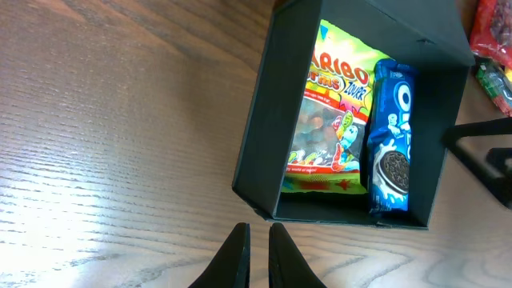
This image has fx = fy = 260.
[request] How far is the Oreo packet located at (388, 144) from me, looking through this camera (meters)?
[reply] 0.286 meters
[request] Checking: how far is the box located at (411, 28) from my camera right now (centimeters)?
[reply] 22.7 centimeters
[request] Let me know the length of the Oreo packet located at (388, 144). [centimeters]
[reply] 16.9 centimeters
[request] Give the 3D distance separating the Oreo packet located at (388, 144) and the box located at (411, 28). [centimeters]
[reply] 11.9 centimeters
